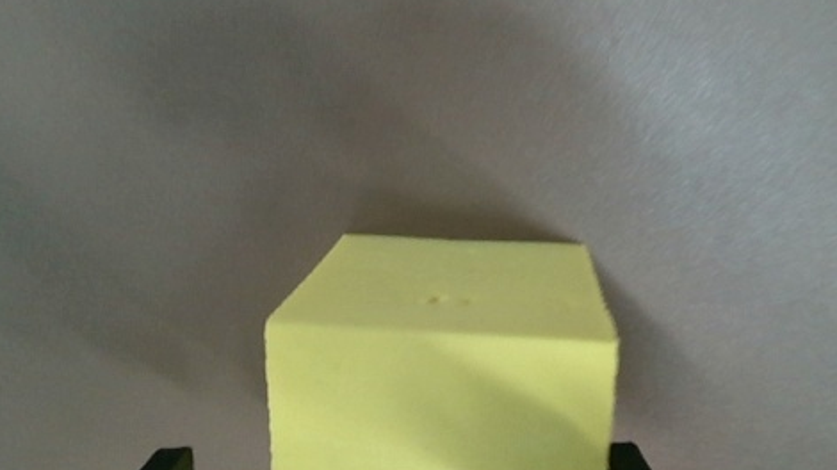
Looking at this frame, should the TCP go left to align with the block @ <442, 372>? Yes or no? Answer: no
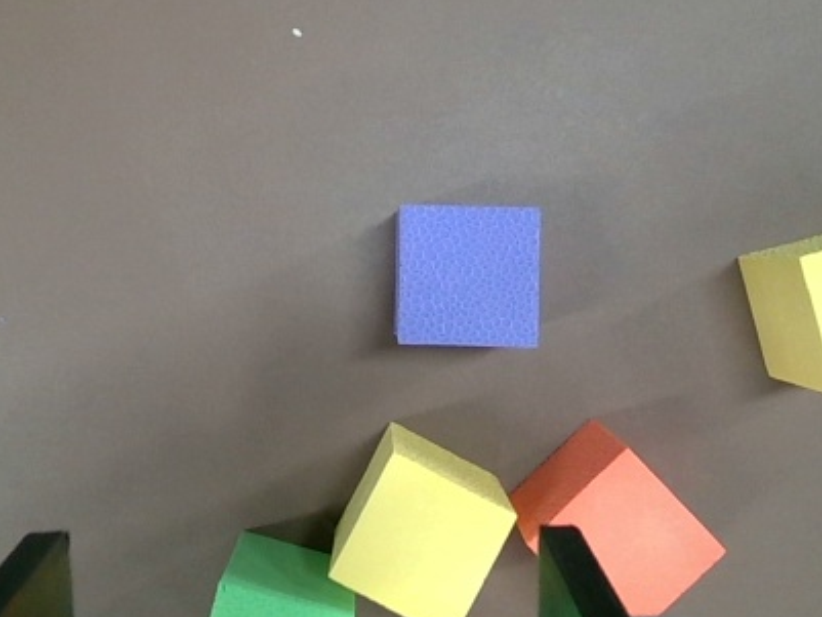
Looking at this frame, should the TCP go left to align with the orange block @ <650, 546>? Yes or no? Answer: no
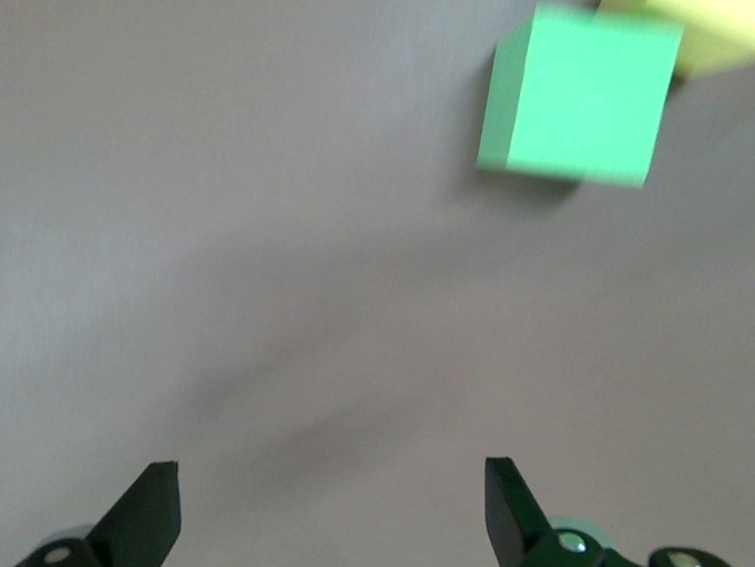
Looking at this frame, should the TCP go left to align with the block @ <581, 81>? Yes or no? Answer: no
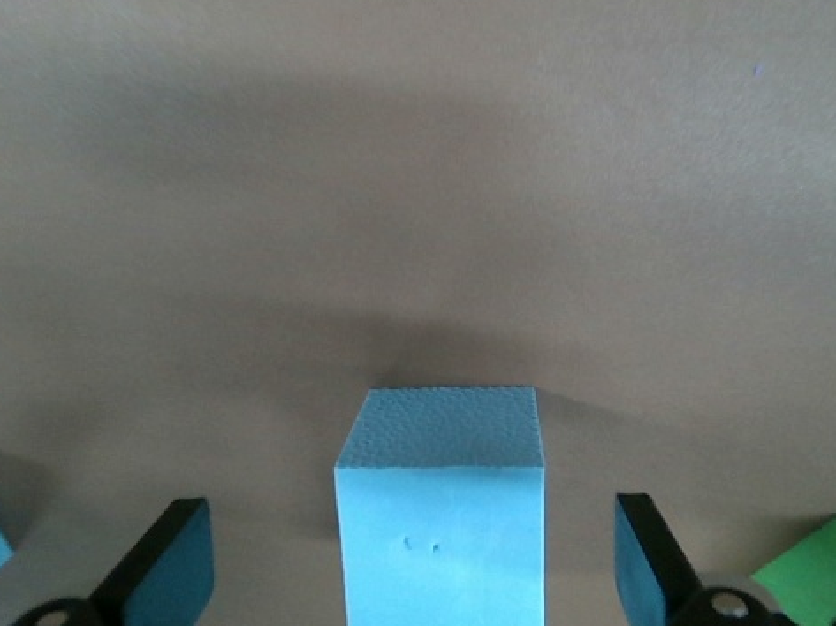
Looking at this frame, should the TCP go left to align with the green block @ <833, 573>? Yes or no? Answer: no
